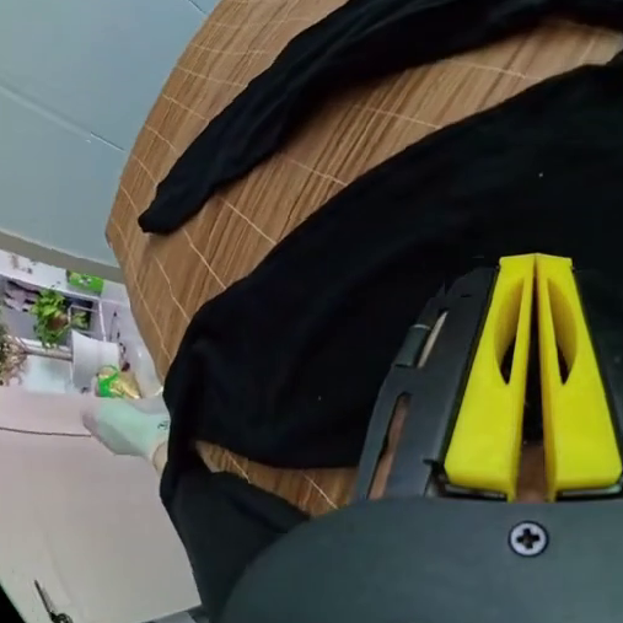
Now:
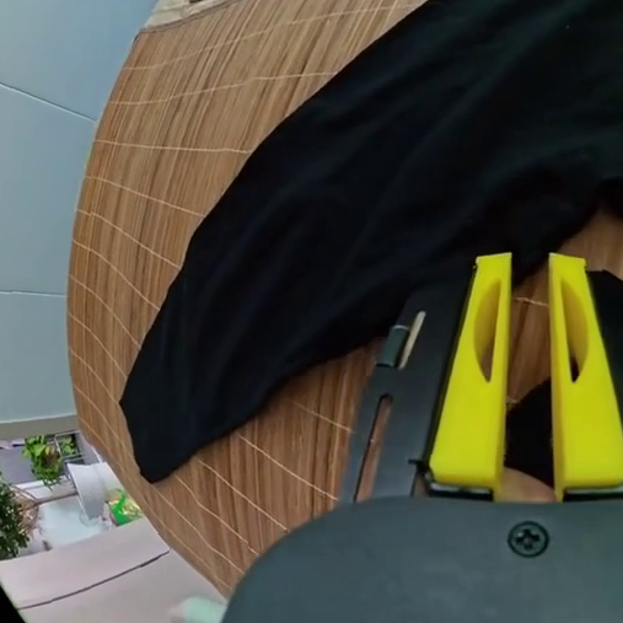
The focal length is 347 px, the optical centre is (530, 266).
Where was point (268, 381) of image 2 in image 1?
[327, 86]
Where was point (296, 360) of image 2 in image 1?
[360, 64]
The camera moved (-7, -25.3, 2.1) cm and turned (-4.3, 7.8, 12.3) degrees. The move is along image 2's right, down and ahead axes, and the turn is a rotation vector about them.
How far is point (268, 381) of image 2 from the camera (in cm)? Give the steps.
Same point in image 1: (327, 86)
Lens distortion: too large to triangulate
Depth ≈ 23.3 cm
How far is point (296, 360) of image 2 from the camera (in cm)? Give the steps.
Same point in image 1: (360, 64)
Lens distortion: too large to triangulate
Depth ≈ 23.0 cm
